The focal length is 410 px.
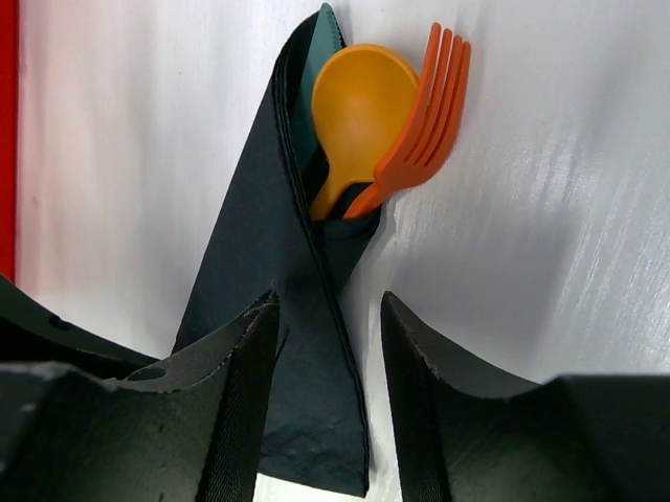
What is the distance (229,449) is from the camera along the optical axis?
7.9cm

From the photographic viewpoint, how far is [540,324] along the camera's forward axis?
0.124 meters

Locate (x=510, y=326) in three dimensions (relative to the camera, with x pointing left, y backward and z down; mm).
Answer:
(-55, -129, 24)

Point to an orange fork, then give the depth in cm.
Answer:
(424, 115), 11.6 cm

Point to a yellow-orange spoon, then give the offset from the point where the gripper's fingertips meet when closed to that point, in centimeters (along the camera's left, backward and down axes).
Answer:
(361, 105), offset (-1.1, 1.9, -6.4)

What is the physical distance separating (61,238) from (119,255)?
7.7cm

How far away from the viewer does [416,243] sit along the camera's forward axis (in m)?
0.142

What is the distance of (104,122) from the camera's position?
0.772 feet

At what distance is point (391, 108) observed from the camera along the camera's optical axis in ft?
0.411

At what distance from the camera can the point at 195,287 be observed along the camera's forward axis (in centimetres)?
19.3

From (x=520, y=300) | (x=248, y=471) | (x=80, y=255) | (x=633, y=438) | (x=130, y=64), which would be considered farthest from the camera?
(x=80, y=255)

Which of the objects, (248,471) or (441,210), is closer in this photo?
(248,471)

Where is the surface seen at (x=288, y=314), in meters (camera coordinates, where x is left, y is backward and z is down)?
(0.020, -0.169, 0.026)

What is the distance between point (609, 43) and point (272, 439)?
0.650ft

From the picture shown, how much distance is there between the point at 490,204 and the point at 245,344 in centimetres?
8.3

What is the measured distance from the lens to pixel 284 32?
156mm

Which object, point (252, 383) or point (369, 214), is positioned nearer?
point (252, 383)

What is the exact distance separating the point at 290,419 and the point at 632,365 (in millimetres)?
137

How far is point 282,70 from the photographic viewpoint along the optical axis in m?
0.134
